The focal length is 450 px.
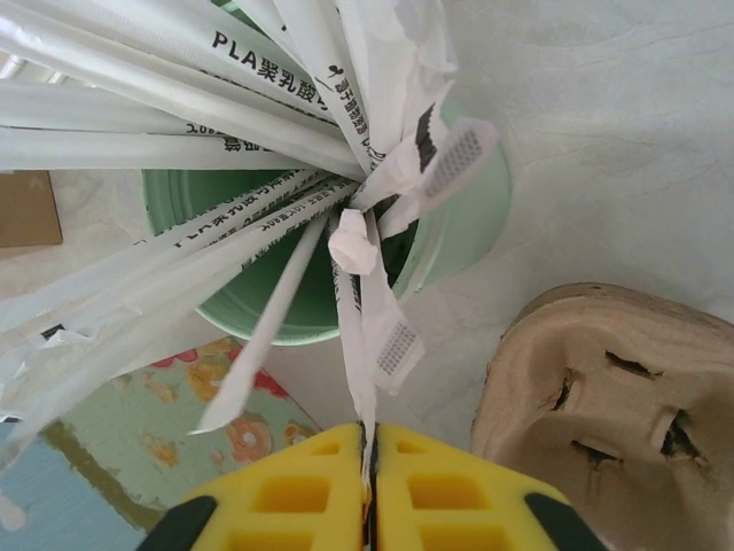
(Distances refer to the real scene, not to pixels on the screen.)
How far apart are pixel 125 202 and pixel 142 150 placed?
0.925ft

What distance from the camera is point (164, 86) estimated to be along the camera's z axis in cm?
13.2

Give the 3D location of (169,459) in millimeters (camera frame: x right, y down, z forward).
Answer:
(-104, 98, 241)

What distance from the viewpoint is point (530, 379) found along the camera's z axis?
0.18 meters

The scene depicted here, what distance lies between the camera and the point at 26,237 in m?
0.40

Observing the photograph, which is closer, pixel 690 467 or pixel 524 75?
pixel 690 467

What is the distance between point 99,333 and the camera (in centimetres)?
11.6

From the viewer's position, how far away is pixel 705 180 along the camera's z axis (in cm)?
21.4

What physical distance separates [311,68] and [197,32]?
4.1cm

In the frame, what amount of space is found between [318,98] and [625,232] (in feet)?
0.57

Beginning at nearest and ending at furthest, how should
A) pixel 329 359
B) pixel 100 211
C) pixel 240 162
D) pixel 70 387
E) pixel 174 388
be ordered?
1. pixel 70 387
2. pixel 240 162
3. pixel 174 388
4. pixel 329 359
5. pixel 100 211

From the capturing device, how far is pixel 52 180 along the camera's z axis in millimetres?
423

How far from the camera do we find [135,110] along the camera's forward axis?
14.0 centimetres

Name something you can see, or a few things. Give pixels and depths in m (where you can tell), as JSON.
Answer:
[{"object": "stirrer cup", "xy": [452, 235]}, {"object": "pulp carrier", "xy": [619, 378], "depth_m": 0.198}]

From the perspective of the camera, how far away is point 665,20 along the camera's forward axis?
213mm

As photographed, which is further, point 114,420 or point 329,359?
point 329,359

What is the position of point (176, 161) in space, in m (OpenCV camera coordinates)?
(-0.061, -0.038, 0.147)
